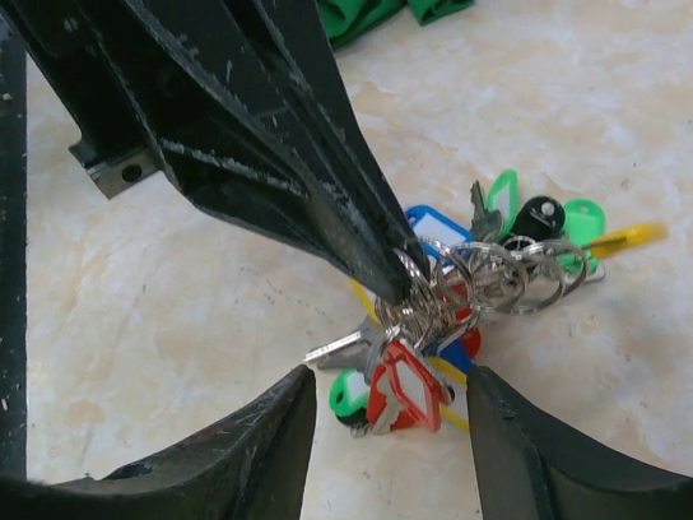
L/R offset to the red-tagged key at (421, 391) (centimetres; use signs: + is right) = +0.7
